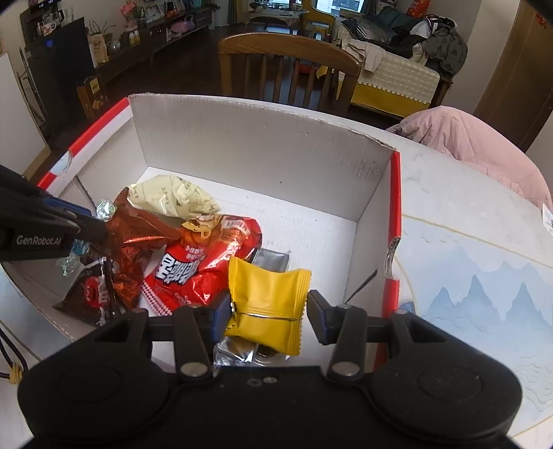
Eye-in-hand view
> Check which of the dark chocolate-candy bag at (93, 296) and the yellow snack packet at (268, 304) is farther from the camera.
dark chocolate-candy bag
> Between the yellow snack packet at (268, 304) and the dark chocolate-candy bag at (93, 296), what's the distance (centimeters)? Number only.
13.9
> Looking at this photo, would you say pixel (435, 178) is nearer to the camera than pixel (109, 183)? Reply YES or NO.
NO.
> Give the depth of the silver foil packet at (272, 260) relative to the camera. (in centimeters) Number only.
21.3
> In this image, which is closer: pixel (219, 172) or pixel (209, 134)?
pixel (209, 134)
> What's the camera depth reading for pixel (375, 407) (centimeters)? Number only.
4.3
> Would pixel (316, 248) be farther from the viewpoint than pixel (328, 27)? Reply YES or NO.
NO.
